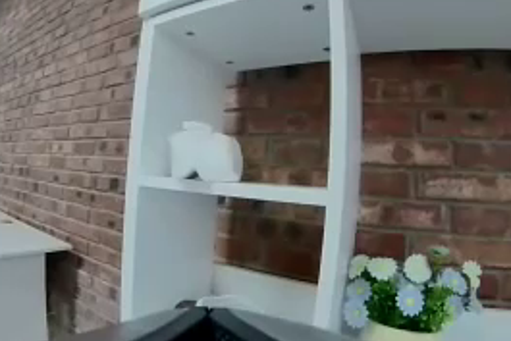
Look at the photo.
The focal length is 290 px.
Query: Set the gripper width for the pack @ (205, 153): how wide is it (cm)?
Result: ~8.3 centimetres
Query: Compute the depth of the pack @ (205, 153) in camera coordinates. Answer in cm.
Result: ~33.0 centimetres
